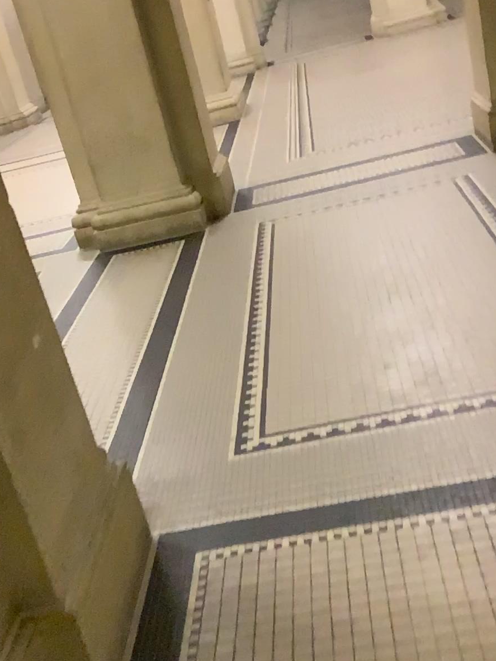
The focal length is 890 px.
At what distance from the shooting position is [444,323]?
3.33 m

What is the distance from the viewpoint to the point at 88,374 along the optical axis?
144 inches

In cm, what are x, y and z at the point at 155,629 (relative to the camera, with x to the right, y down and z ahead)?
(-22, 72, 213)

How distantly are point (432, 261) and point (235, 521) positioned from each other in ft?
6.40

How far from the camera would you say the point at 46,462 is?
2023 millimetres

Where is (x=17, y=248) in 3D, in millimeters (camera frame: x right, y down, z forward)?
(-541, -192, 2079)

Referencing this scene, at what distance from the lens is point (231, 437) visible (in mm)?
2919

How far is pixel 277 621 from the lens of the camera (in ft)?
6.72

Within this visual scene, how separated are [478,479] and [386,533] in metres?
0.32

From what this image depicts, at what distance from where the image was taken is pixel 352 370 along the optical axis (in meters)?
3.16

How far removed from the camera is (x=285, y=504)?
249cm

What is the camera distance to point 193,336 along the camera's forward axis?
3824 mm

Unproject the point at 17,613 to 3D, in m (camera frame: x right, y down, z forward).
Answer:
(-0.49, 0.60, 1.87)

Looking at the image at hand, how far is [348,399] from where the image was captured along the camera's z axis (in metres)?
2.97
